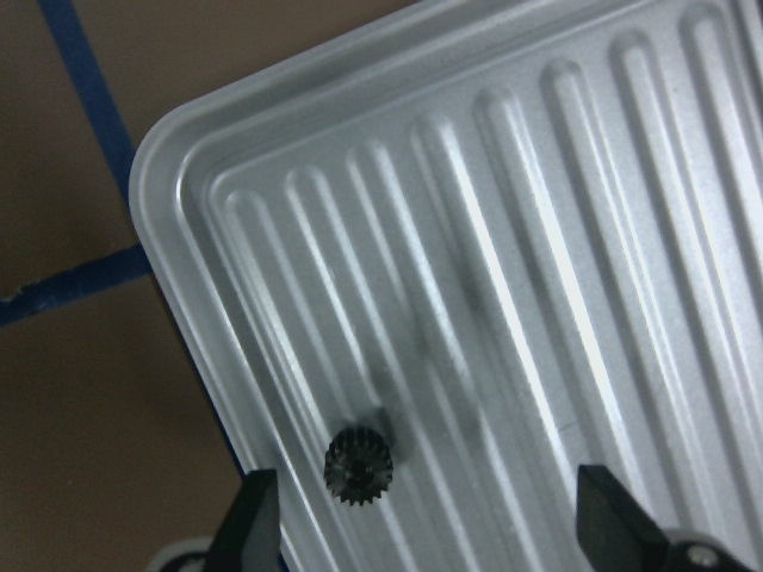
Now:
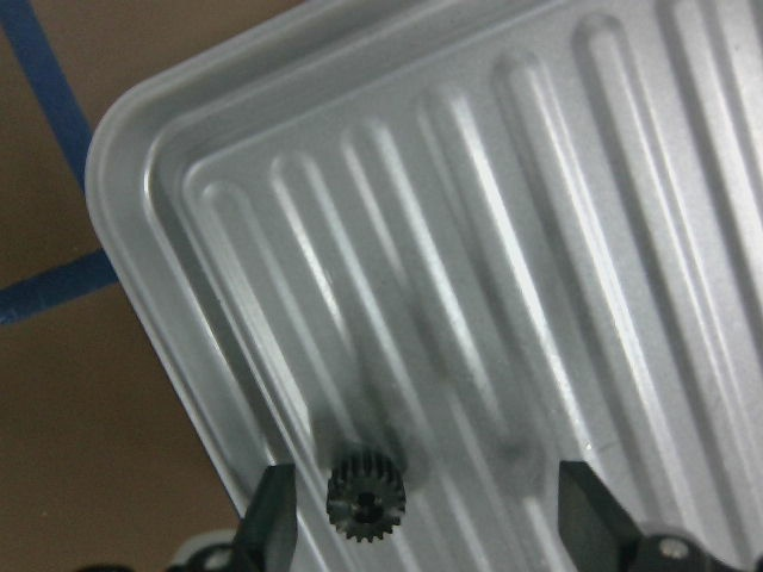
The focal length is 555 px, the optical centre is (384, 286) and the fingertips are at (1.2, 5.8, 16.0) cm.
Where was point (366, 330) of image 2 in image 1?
[363, 320]
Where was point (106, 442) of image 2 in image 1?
[131, 416]
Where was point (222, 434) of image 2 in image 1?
[235, 409]
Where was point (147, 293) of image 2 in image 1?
[175, 284]
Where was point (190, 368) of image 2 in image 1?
[209, 351]
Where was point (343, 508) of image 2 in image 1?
[340, 471]
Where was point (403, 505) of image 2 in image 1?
[390, 474]
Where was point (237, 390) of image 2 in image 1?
[249, 371]
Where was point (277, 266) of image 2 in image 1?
[288, 263]
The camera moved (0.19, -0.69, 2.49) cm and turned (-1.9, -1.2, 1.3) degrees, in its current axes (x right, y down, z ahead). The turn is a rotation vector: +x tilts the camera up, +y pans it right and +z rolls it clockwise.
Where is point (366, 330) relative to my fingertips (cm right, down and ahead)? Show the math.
Match in image 1: (363, 320)
Lens distortion: small
Without the rotation = (363, 320) rotated by (1.9, 1.2, -1.3) degrees = (375, 302)
Shift in y = 302 - 330 = -28 px
Pixels from centre = 302 - 286 = 16 px
Depth = (focal length · move down - pixels from centre · move ahead) / shift = (555 · (-0.69) - 16 · 2.49) / (-28) = (-382.95 - 39.84) / (-28) = -422.79 / (-28) = 15.1 cm
Right of the camera = (x - centre x) · depth / focal length = (366 - 384) · 15.1 / 555 = -0.5 cm
Down from the camera = (y - centre y) · depth / focal length = (330 - 286) · 15.1 / 555 = 1.2 cm
Offset = (right, down, depth) - fingertips = (-0.5, 1.2, 15.1) - (1.2, 5.8, 16.0) = (-1.7, -4.6, -0.9) cm
Between the fingers? no
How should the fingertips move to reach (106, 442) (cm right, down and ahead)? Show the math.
Match in image 1: (131, 416)
Lens distortion: small
Without the rotation = (131, 416) rotated by (1.9, 1.2, -1.3) degrees = (149, 401)
Shift in x = 149 - 106 = 43 px
Pixels from centre = 149 - 384 = -235 px
Depth = (focal length · move right - pixels from centre · move ahead) / shift = (555 · 0.19 - (-235) · 2.49) / 43 = (105.45 - (-585.15)) / 43 = 690.6 / 43 = 16.1 cm
Right of the camera = (x - centre x) · depth / focal length = (106 - 384) · 16.1 / 555 = -8.1 cm
Down from the camera = (y - centre y) · depth / focal length = (442 - 286) · 16.1 / 555 = 4.5 cm
Offset = (right, down, depth) - fingertips = (-8.1, 4.5, 16.1) - (1.2, 5.8, 16.0) = (-9.3, -1.3, 0.1) cm
Between the fingers? no
